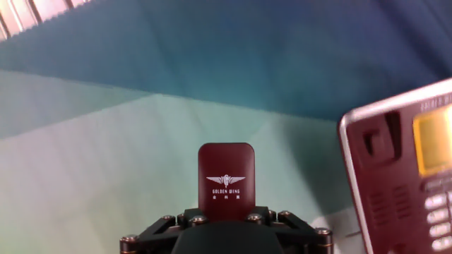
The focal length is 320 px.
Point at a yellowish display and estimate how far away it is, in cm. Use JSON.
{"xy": [432, 123], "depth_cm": 32.8}
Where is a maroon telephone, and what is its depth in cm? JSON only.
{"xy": [396, 130], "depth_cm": 32.9}
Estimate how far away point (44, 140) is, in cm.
36.7
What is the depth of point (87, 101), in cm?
36.5
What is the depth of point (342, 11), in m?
0.366
